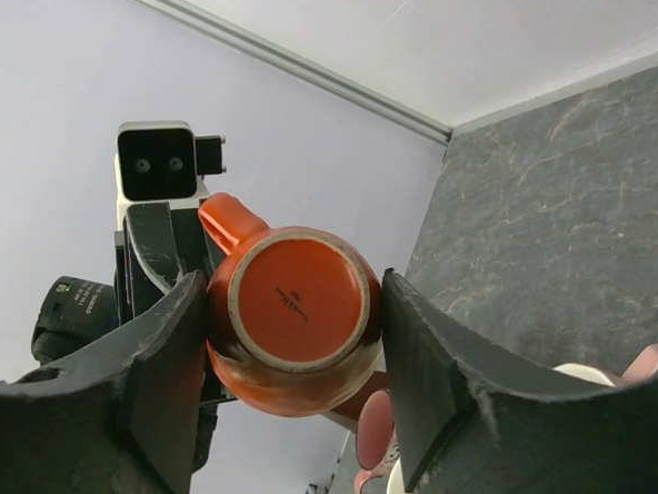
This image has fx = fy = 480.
Width-wise, the orange mug at (293, 288) comes in at 1.8in.
The camera is separated from the orange mug at (293, 288) by 5.1in.
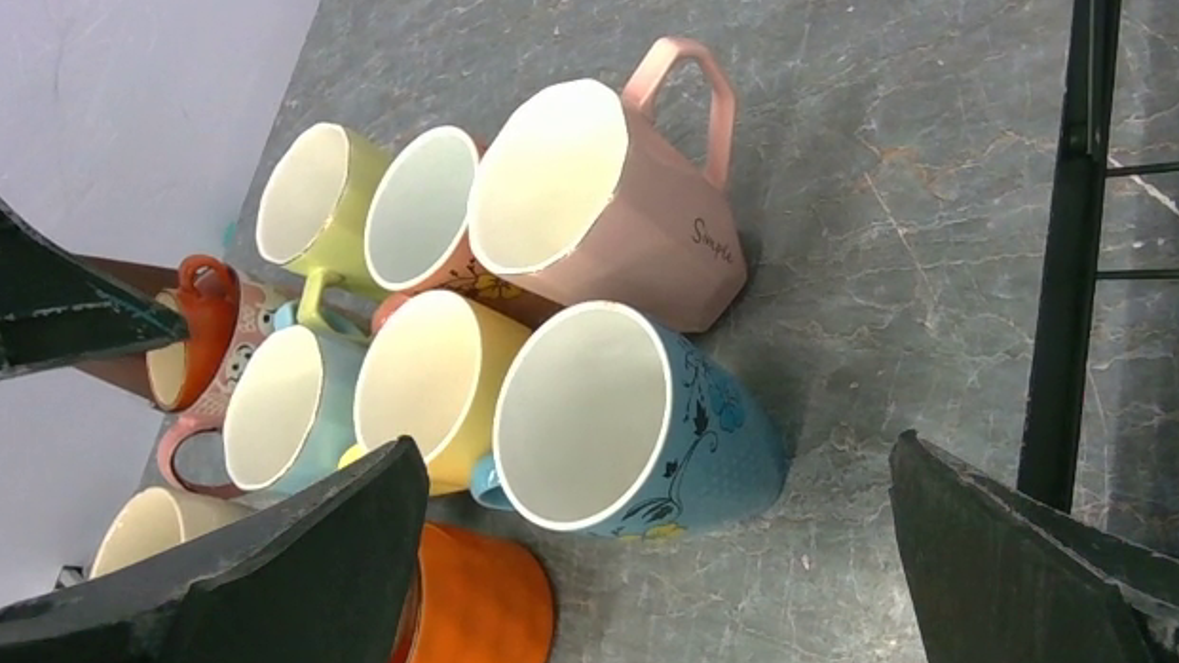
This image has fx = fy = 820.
Width-wise, the blue cup at (636, 413) comes in at 2.8in.
The camera is separated from the orange mug at (469, 656) by 13.7in.
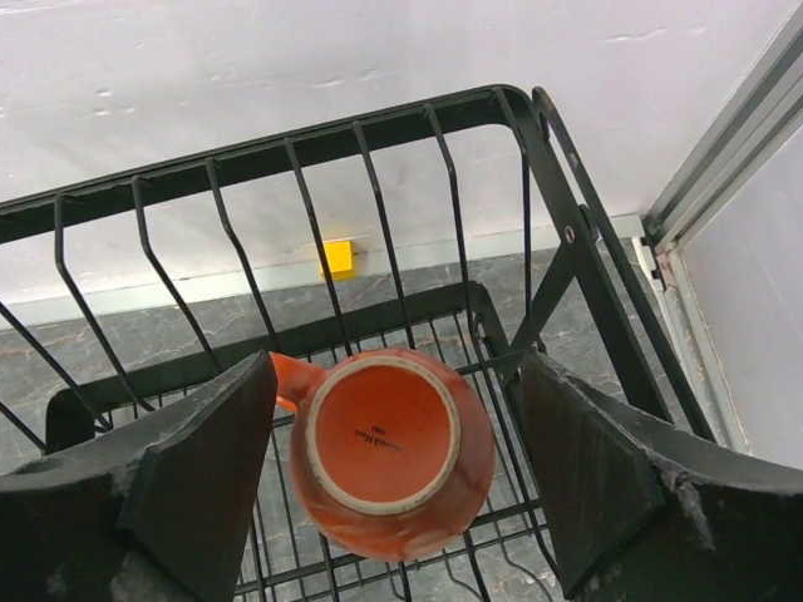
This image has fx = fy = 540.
The camera is separated from the orange mug by 5.0in.
